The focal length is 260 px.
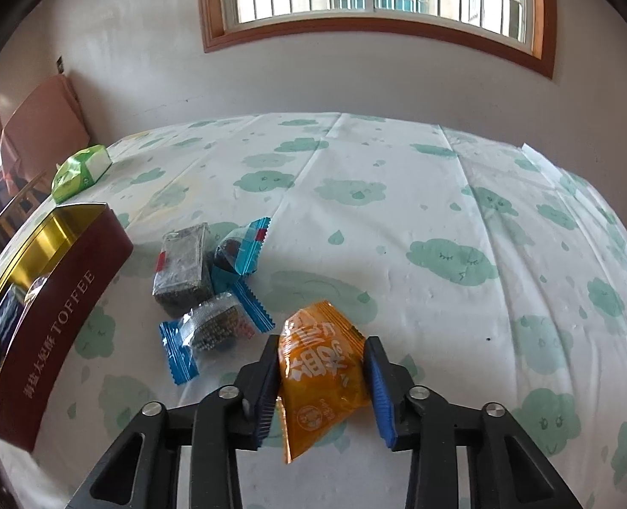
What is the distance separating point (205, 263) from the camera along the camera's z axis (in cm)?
14.9

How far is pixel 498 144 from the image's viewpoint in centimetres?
36.1

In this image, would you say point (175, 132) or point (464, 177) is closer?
point (464, 177)

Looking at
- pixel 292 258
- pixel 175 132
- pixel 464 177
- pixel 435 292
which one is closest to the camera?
pixel 435 292

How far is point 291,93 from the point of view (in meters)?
1.009

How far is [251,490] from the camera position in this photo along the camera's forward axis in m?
0.080

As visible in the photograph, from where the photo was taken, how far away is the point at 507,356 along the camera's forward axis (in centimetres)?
11.4

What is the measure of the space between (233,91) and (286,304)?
1.290 meters

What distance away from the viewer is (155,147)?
43.2 centimetres

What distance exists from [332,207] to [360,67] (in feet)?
3.178

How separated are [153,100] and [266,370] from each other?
69.60 inches

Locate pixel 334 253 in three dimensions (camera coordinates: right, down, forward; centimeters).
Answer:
(1.4, -0.1, 18.2)

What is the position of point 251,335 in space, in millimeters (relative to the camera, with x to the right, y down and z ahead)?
(-35, 45, 140)

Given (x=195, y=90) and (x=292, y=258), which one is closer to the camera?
(x=292, y=258)

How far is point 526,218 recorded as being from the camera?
20.5 cm

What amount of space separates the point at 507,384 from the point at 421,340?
0.198ft

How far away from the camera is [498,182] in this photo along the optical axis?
0.836ft
